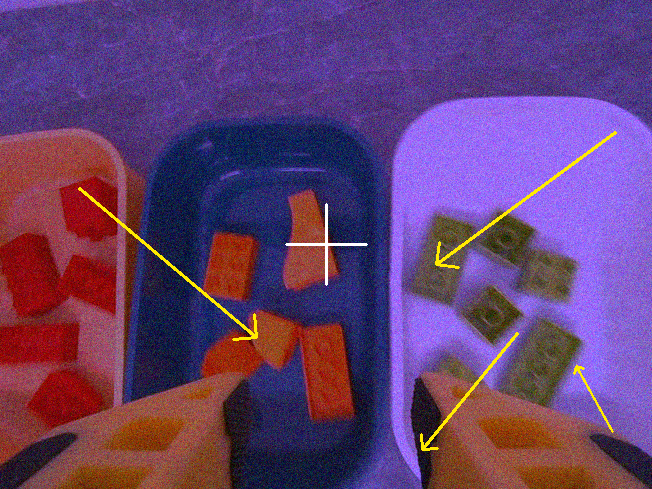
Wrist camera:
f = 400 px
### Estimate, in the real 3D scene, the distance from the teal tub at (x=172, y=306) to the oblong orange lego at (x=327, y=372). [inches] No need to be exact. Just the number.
5

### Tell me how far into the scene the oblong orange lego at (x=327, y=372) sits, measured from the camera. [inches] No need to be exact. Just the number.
11

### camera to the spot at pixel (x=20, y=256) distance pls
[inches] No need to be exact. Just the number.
13

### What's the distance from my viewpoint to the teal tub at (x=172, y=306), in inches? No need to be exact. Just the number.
12

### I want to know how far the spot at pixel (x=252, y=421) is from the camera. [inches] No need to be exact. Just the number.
12

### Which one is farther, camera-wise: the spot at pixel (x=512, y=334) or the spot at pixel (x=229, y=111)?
spot at pixel (x=229, y=111)

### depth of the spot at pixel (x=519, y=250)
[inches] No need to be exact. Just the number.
11

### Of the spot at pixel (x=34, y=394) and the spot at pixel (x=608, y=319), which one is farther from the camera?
spot at pixel (x=34, y=394)

